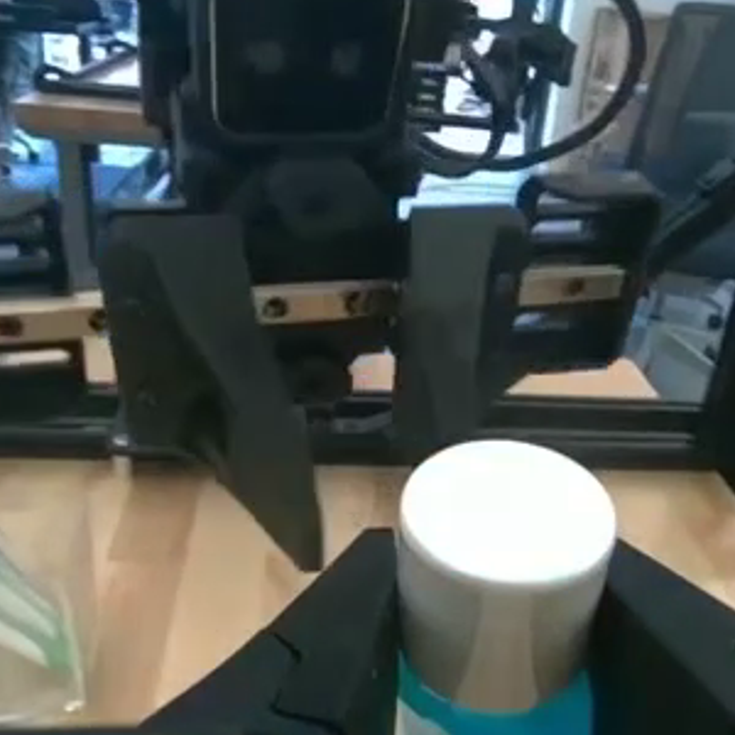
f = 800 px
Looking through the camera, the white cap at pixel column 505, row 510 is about 8.2 cm away.
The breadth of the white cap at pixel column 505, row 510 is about 2.1 cm.
